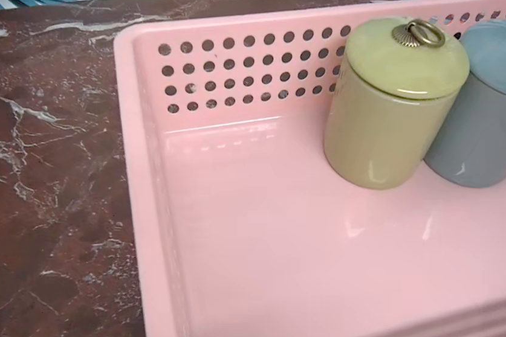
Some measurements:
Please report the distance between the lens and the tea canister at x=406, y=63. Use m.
0.244 m

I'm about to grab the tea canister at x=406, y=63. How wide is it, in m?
0.072 m

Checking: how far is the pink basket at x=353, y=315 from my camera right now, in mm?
258 mm

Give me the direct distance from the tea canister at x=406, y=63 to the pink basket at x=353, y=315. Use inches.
5.8 in

